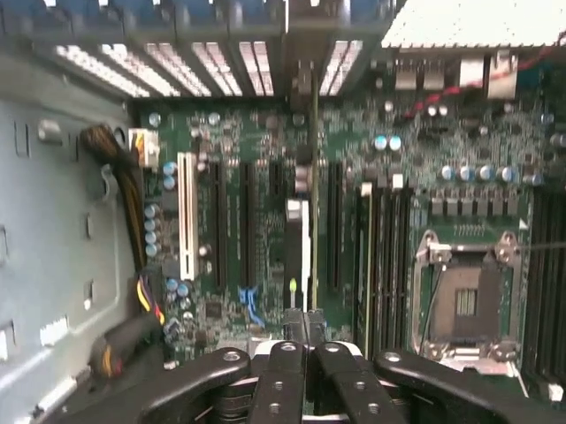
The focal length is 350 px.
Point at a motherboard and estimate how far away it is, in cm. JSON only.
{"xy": [423, 208], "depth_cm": 24.3}
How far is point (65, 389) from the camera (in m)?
0.169
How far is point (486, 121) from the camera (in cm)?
23.8
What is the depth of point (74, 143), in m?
0.181
